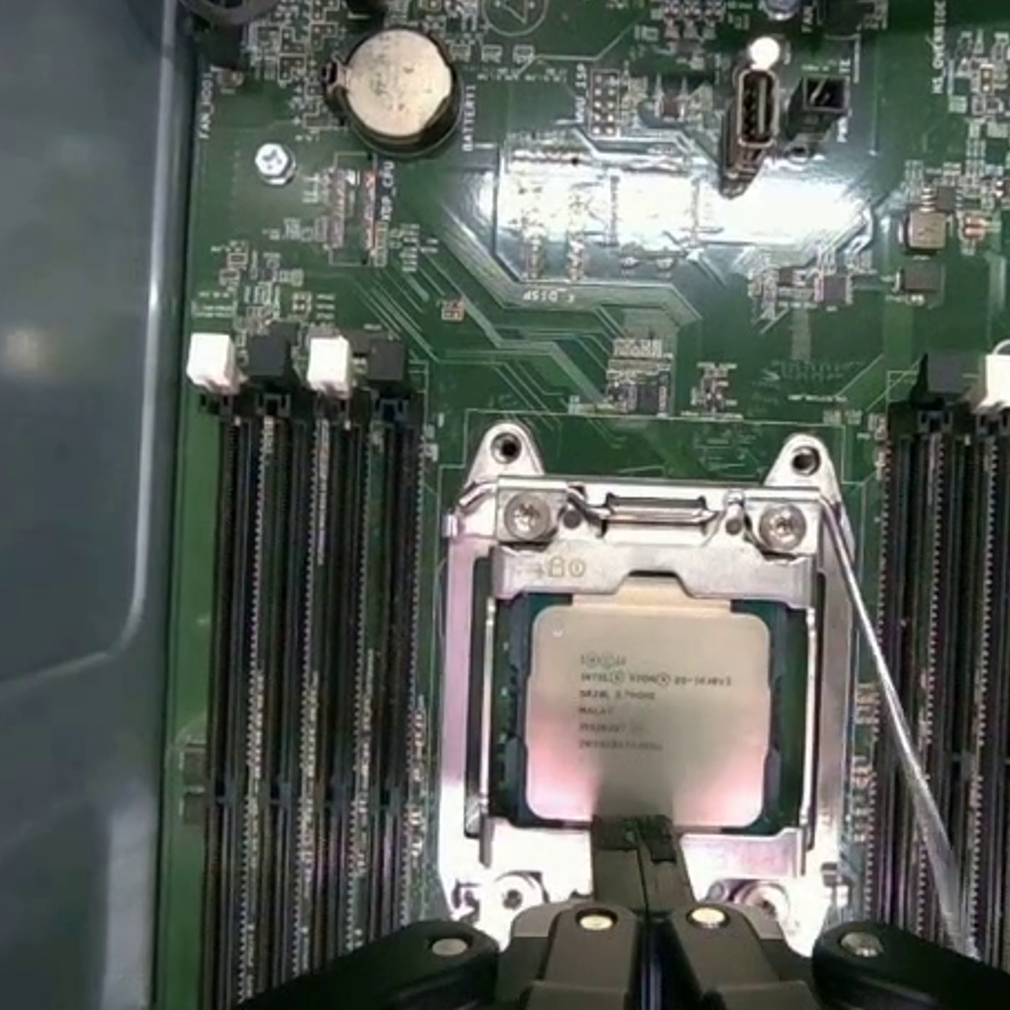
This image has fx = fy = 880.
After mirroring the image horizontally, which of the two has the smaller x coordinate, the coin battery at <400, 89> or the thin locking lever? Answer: The thin locking lever.
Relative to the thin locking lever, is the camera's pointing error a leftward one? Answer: Yes.
